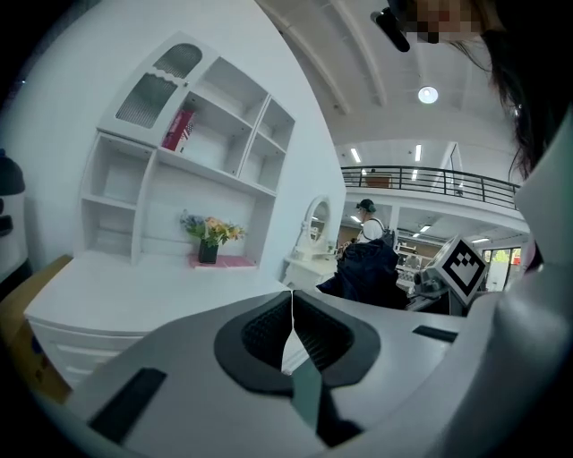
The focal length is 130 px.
Question: Tell which is farther away: the surface at (x=260, y=311) or the surface at (x=318, y=209).
Answer: surface at (x=318, y=209)

Question: Can you estimate how far the surface at (x=221, y=268) is from the surface at (x=241, y=260) in metres?
Answer: 0.21

Question: Taking depth into account, what's the distance between the surface at (x=260, y=311) and the surface at (x=318, y=209) in metres?
Answer: 1.85

Question: Out of the surface at (x=376, y=150) and the surface at (x=241, y=260), which is closer in?
Answer: surface at (x=241, y=260)

